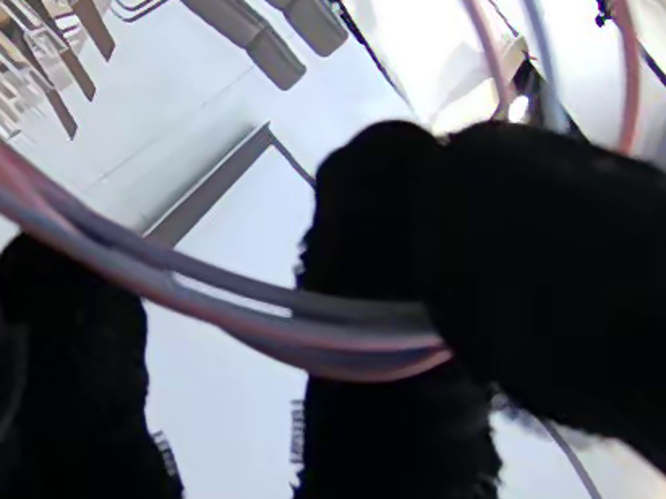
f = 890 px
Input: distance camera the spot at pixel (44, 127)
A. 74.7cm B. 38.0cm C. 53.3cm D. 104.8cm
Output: A
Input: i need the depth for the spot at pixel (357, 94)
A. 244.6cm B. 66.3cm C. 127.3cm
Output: C
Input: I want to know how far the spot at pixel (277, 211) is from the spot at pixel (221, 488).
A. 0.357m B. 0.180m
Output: A
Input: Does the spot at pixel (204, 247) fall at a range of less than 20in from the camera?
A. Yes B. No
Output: B
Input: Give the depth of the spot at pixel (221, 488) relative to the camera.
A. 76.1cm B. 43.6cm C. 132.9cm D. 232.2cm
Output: A
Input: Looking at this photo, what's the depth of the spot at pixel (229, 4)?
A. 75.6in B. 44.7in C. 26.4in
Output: B
